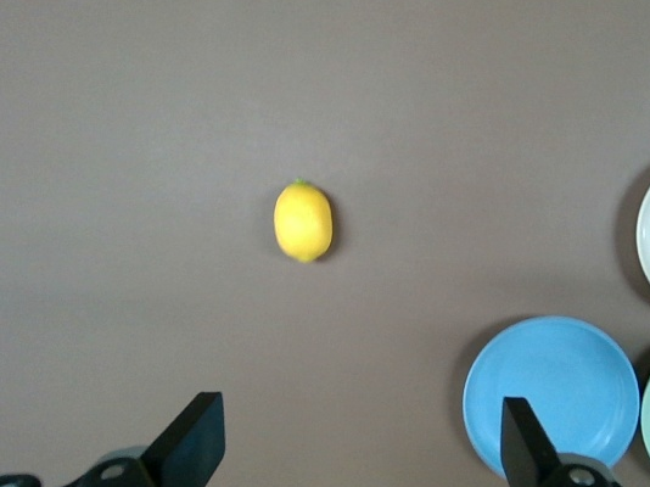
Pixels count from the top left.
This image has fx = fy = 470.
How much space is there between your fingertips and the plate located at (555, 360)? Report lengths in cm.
43.7 cm
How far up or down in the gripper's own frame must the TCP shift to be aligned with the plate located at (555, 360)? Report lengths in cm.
11.0 cm down
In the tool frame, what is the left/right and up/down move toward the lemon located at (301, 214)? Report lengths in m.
0.089 m left and 0.060 m up
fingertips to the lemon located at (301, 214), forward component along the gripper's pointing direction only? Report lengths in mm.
349 mm
